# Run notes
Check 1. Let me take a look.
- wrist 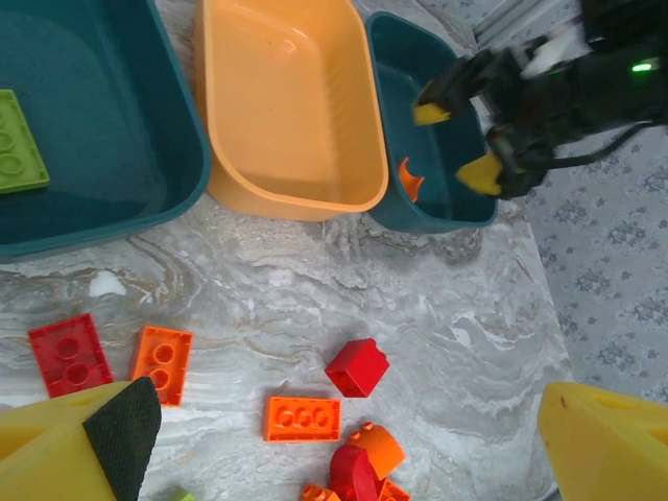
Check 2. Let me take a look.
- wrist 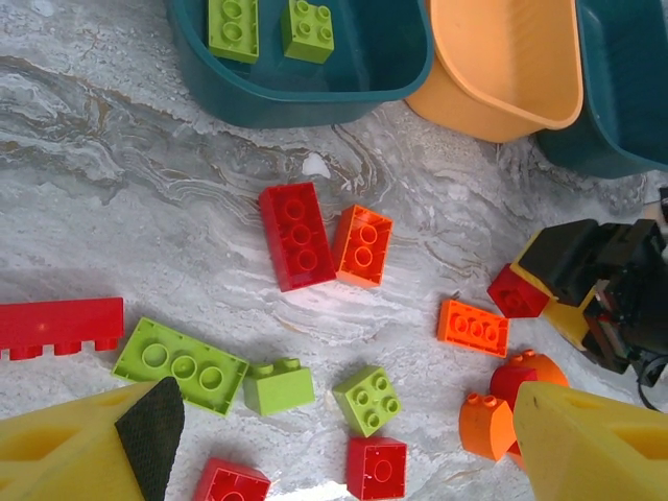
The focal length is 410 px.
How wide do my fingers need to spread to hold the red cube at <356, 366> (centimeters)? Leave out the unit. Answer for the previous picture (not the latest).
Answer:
4.2
